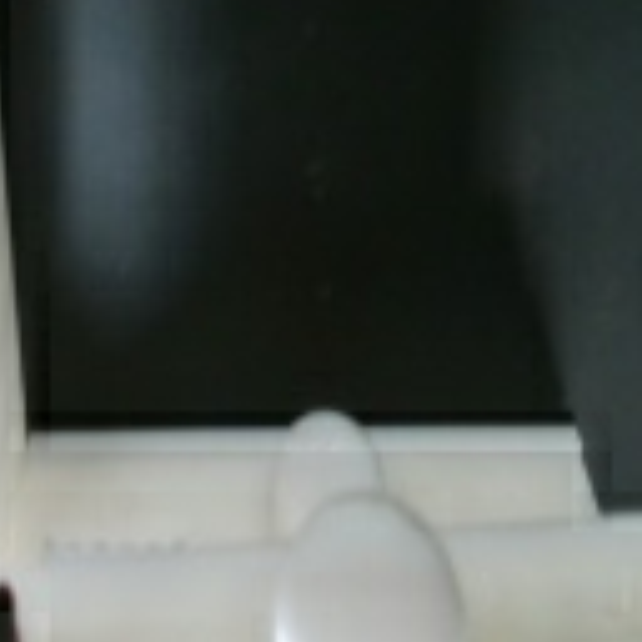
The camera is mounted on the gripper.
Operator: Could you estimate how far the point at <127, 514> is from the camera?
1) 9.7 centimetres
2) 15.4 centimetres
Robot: 2
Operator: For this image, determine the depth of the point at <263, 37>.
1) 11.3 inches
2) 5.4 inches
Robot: 2
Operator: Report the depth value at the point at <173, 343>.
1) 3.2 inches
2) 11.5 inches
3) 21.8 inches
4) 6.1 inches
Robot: 4
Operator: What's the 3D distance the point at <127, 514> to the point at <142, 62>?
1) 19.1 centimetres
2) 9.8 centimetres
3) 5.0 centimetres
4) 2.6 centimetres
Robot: 3
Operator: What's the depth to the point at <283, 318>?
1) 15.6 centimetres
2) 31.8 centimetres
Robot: 1
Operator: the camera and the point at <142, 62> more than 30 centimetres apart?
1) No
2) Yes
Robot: 1
